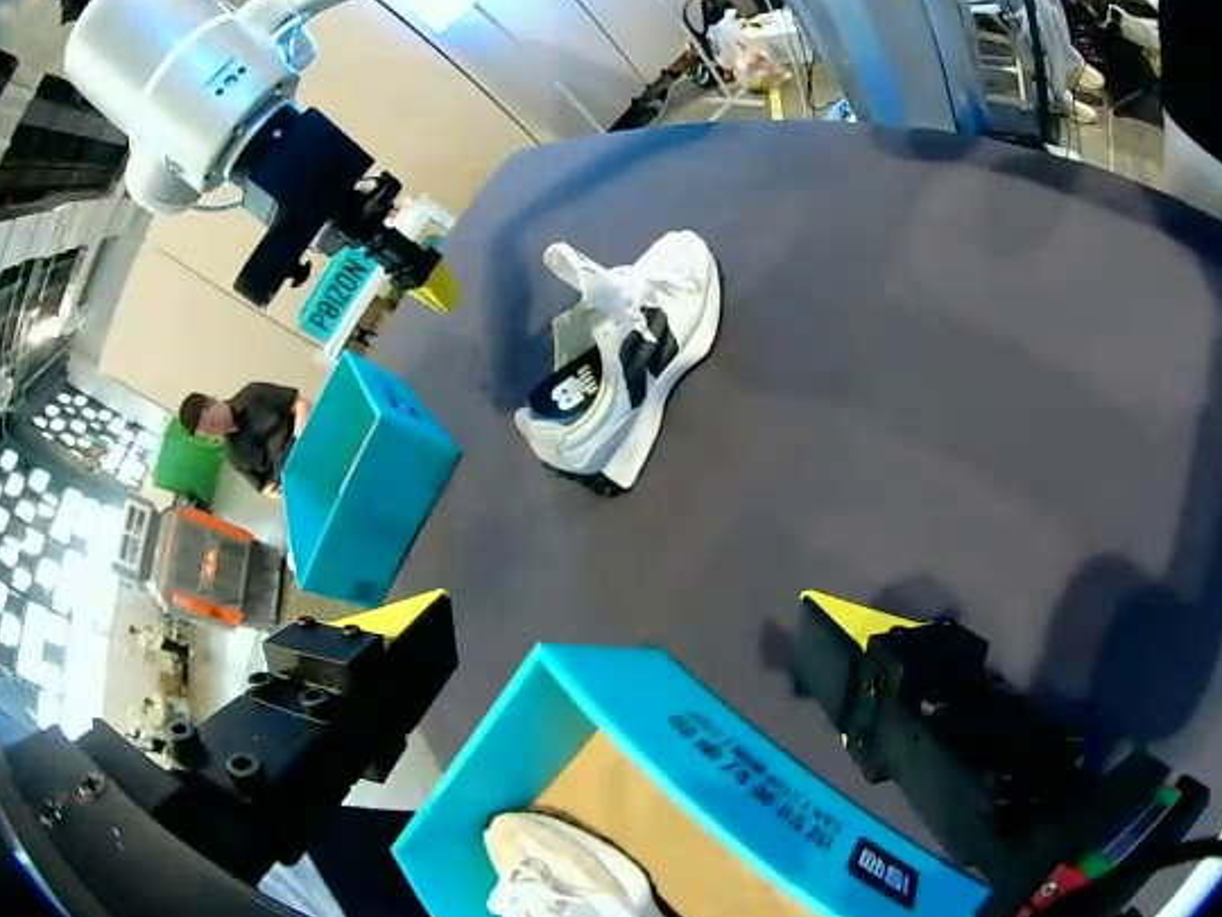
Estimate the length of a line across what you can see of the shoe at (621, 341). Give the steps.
True size ≈ 22.3 cm
Endpoints: (594, 488), (637, 261)
Size in the image = √((637 − 594)² + (488 − 261)²) = 231 px
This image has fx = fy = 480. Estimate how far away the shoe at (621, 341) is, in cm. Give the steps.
Distance from the camera = focal length × true size ÷ size in the image = 480 × 22.3 ÷ 231 = 46.3 cm
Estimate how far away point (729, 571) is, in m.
0.371
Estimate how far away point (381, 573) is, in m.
0.624
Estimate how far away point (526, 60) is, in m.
1.882
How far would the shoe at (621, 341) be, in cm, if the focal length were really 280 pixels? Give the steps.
Distance from the camera = focal length × true size ÷ size in the image = 280 × 22.3 ÷ 231 = 27.0 cm
